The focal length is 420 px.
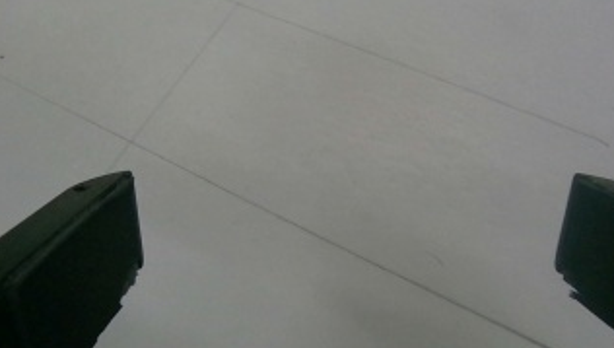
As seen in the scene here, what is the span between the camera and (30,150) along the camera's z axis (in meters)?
0.191

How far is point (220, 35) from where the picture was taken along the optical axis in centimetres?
21.4

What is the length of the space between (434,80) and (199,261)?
0.437 ft

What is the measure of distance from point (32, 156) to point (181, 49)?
85 mm

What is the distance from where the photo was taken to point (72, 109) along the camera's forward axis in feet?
0.653

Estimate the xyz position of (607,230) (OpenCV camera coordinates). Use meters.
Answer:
(0.056, 0.011, 0.078)

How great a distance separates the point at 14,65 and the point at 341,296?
196 mm

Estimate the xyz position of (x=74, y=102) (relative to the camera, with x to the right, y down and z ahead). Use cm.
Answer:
(-11.1, -3.4, 20.1)

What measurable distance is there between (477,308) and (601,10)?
17.0 centimetres

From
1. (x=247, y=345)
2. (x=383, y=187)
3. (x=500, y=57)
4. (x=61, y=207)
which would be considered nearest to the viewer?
(x=61, y=207)

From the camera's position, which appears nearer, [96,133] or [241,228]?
[241,228]

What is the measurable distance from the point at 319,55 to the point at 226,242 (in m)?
0.101

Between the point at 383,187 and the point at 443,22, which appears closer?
the point at 383,187

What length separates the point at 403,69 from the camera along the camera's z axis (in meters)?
0.202

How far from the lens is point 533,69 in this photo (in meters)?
0.200

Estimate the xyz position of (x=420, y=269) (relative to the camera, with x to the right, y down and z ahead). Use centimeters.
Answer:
(4.4, 3.7, 16.4)

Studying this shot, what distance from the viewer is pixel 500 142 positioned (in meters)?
0.185

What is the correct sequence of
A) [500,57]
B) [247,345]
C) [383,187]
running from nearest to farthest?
1. [247,345]
2. [383,187]
3. [500,57]

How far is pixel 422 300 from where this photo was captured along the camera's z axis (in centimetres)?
16.0

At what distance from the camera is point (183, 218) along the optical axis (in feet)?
0.576

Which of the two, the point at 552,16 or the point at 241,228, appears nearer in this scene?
the point at 241,228

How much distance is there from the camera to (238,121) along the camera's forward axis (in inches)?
7.62

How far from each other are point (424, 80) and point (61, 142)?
171mm
